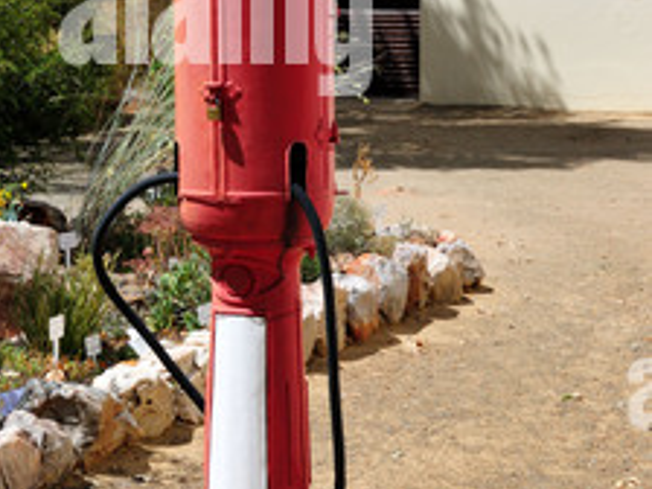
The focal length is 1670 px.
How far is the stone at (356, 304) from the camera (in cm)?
828.1
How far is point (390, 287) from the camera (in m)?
8.656
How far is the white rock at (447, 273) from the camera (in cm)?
922.7
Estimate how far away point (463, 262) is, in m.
9.516
